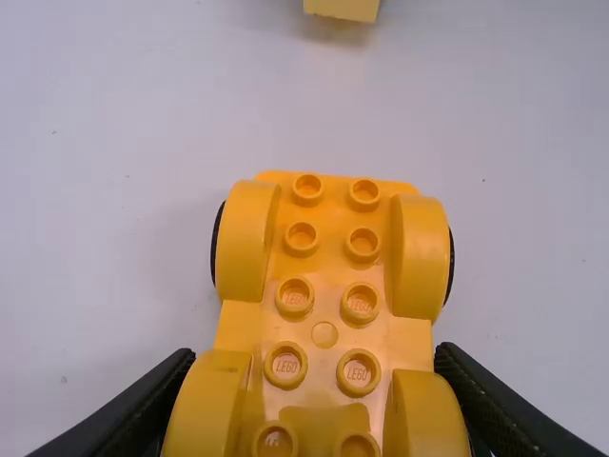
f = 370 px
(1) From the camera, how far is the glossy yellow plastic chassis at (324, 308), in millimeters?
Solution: About 86 millimeters
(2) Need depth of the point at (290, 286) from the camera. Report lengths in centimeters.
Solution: About 8.7 centimeters
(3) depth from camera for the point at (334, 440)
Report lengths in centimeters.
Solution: About 7.4 centimeters
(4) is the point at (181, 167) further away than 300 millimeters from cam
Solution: No
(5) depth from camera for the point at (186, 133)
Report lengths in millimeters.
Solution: About 138 millimeters
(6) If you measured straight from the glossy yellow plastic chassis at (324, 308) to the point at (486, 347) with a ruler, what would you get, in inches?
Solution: About 2.2 inches
